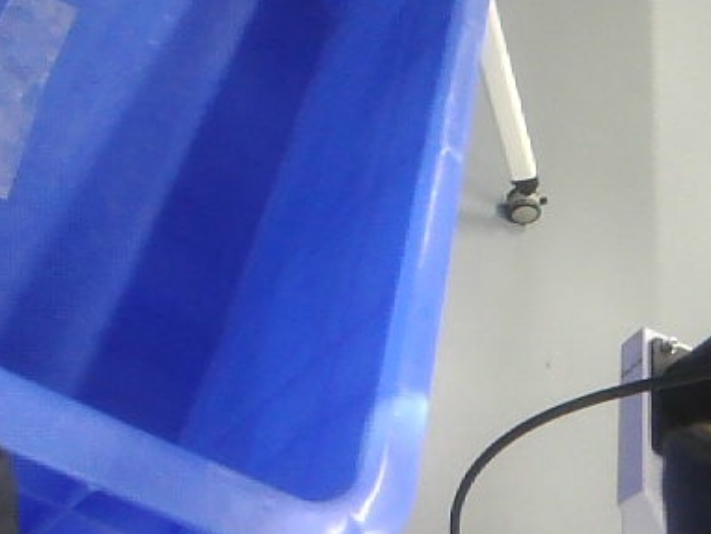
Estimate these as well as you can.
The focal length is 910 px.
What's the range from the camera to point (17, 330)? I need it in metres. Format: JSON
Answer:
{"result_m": 0.36}
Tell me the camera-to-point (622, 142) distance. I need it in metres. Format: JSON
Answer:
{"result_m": 1.60}
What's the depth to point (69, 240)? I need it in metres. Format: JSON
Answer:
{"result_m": 0.39}
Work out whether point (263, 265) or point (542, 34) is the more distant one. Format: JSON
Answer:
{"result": "point (542, 34)"}
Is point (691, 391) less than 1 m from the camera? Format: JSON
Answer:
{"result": true}
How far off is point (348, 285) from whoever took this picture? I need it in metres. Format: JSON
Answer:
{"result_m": 0.29}
